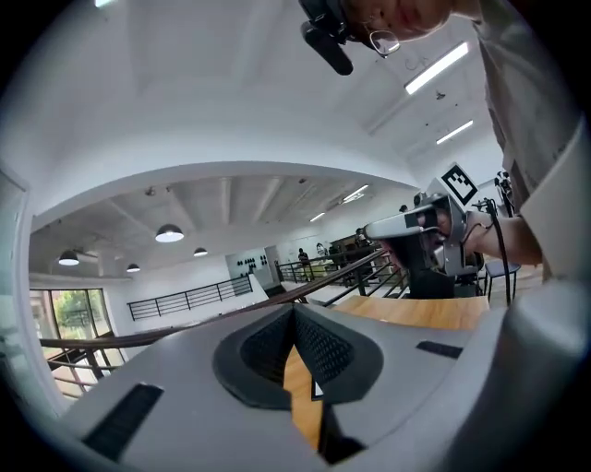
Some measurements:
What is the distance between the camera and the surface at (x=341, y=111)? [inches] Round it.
73 in.

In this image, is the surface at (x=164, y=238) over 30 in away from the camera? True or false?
True.

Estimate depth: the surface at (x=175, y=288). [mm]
4158 mm.

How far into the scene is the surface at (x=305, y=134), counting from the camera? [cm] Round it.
147 cm.

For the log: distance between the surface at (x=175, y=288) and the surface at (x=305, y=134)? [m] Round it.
6.23 m.

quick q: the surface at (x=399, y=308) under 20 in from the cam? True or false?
False.

